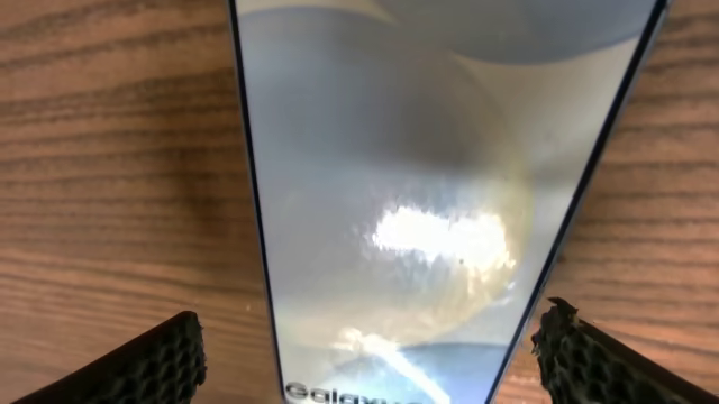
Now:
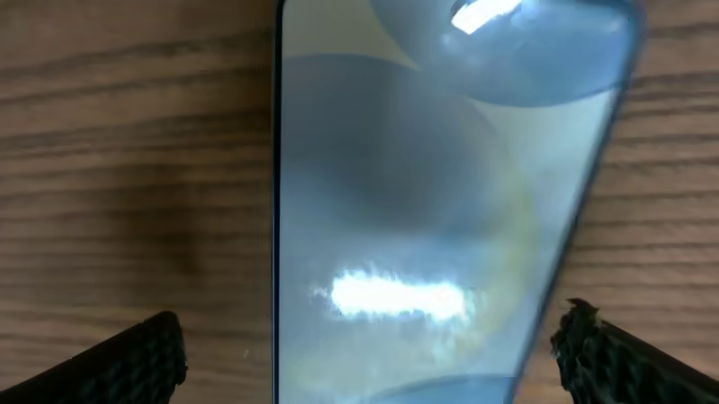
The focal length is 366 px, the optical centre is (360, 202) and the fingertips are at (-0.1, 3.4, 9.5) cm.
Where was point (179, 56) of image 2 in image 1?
[139, 14]
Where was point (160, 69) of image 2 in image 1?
[123, 28]
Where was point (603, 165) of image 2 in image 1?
[624, 128]
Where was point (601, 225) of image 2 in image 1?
[618, 196]
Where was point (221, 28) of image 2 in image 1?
out of view
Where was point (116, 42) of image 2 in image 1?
[75, 1]
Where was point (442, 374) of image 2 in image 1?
[435, 340]
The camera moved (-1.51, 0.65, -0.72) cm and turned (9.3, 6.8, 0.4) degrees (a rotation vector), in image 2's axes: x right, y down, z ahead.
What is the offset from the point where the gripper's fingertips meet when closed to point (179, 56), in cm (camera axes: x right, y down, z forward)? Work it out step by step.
In image 1: (139, 14)
Lens distortion: small
With the camera's turn undone = (139, 14) rotated by (-9.3, -6.8, -0.4) degrees = (92, 74)
Shift in x = 92 - 179 = -87 px
Pixels from centre = 92 - 360 = -268 px
Depth = (focal length * move right - pixels from centre * move ahead) / shift = (366 * (-1.51) - (-268) * (-0.72)) / (-87) = (-552.66 - 192.96) / (-87) = -745.62 / (-87) = 8.6 cm
Right of the camera = (x - centre x) * depth / focal length = (179 - 360) * 8.6 / 366 = -4.3 cm
Down from the camera = (y - centre y) * depth / focal length = (56 - 202) * 8.6 / 366 = -3.4 cm
From the fingertips = (right, down, depth) - fingertips = (-4.3, -3.4, 8.6) - (-0.1, 3.4, 9.5) = (-4.2, -6.8, -0.9) cm
If I closed now, would that point be between the fingertips? no
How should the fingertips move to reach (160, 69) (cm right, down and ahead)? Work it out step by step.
In image 1: (123, 28)
Lens distortion: small
With the camera's turn undone = (123, 28) rotated by (-9.3, -6.8, -0.4) degrees = (73, 86)
Shift in x = 73 - 160 = -87 px
Pixels from centre = 73 - 360 = -287 px
Depth = (focal length * move right - pixels from centre * move ahead) / shift = (366 * (-1.51) - (-287) * (-0.72)) / (-87) = (-552.66 - 206.64) / (-87) = -759.3 / (-87) = 8.7 cm
Right of the camera = (x - centre x) * depth / focal length = (160 - 360) * 8.7 / 366 = -4.8 cm
Down from the camera = (y - centre y) * depth / focal length = (69 - 202) * 8.7 / 366 = -3.2 cm
From the fingertips = (right, down, depth) - fingertips = (-4.8, -3.2, 8.7) - (-0.1, 3.4, 9.5) = (-4.7, -6.6, -0.8) cm
If I closed now, would that point be between the fingertips? no
